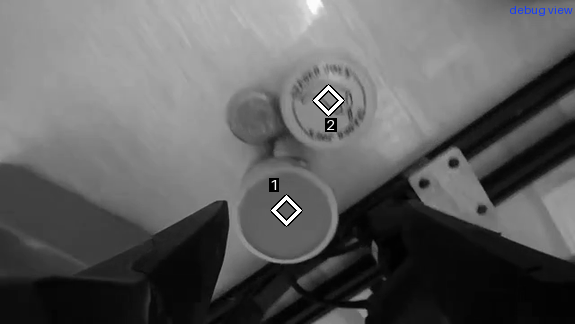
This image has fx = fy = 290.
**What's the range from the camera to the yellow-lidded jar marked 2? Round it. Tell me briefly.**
Roughly 14 cm from the viewpoint.

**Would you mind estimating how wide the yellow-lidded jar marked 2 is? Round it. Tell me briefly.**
Around 5 cm across.

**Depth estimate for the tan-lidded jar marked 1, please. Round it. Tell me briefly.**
The depth is 16 cm.

